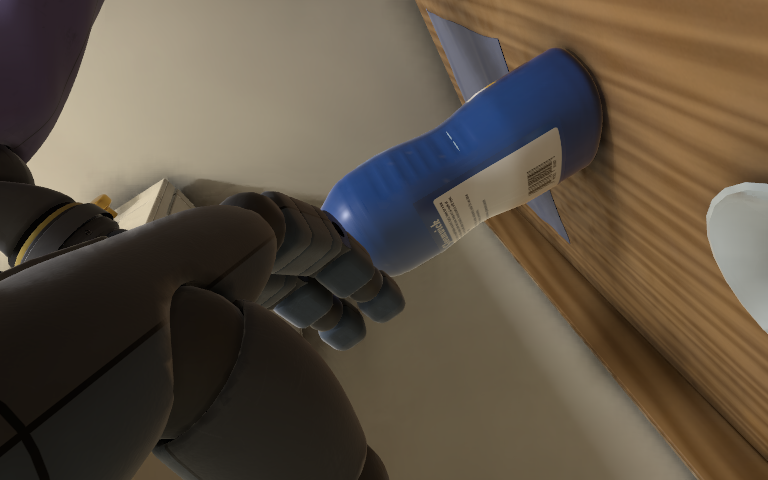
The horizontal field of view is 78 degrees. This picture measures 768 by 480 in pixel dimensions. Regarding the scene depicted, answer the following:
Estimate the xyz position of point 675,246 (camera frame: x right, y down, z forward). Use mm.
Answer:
(193, 4, 312)

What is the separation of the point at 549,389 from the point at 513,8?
14.90 inches

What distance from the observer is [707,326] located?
33.5 cm

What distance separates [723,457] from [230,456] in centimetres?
45.6

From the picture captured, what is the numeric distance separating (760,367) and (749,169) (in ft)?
0.530

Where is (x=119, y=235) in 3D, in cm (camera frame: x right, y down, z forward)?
(-4.4, -0.1, 7.9)

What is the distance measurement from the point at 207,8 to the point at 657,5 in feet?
1.704

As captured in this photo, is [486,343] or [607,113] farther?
[486,343]

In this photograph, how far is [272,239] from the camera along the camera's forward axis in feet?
0.346

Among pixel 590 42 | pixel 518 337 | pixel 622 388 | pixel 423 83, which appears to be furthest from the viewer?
pixel 423 83

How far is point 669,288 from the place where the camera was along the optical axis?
35.9 cm

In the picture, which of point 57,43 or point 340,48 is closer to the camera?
point 57,43

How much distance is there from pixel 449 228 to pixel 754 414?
0.262m

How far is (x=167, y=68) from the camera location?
588 mm

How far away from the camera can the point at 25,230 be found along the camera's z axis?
278mm

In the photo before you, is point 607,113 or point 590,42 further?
point 607,113

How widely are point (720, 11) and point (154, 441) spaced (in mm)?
222

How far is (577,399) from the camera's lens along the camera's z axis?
486 millimetres

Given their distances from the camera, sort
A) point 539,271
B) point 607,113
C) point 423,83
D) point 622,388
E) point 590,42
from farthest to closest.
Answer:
point 423,83
point 539,271
point 622,388
point 607,113
point 590,42

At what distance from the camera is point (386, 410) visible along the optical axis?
1.943 ft

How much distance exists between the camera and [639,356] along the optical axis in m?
0.472

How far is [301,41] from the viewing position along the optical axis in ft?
1.989

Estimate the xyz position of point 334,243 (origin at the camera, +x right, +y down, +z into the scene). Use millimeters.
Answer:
(-15, 1, 145)
